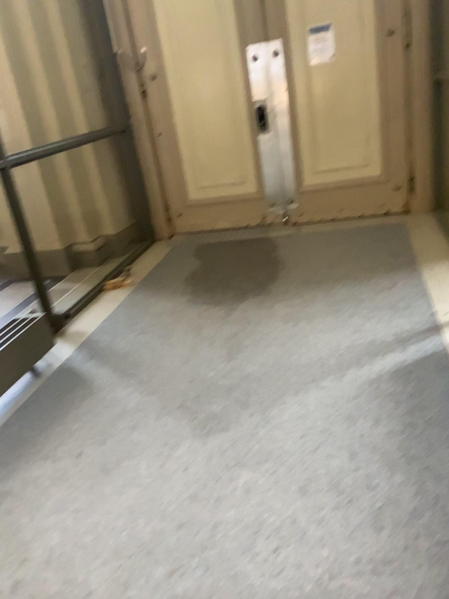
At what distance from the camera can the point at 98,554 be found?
1760 millimetres

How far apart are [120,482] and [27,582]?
0.48m

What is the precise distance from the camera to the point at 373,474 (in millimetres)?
1918

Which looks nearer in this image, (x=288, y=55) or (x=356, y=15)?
(x=356, y=15)

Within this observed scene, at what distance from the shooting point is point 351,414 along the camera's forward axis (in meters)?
2.27

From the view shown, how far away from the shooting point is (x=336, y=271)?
385 centimetres

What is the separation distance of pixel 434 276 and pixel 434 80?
1945mm

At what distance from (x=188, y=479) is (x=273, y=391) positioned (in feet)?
2.19

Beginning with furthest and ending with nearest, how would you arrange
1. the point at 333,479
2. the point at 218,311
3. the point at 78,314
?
1. the point at 78,314
2. the point at 218,311
3. the point at 333,479

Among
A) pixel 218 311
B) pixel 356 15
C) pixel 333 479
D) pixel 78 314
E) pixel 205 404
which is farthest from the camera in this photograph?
pixel 356 15

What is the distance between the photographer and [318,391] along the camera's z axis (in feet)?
8.11

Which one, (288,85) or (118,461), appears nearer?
(118,461)

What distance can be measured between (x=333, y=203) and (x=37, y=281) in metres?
2.82

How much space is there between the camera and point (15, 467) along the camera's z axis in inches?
89.9

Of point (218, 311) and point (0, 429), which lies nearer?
point (0, 429)

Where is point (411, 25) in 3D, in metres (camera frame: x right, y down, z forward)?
(1.52, -2.22, 4.33)

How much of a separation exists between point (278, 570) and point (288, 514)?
0.22m

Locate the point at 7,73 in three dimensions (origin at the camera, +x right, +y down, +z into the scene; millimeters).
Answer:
(-1713, -1788, 4192)

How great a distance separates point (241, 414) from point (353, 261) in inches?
78.5

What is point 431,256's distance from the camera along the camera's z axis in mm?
3778

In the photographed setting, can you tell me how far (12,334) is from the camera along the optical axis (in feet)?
9.34

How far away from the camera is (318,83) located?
463 centimetres

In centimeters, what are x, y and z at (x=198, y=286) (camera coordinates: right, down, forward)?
(-20, -10, 401)
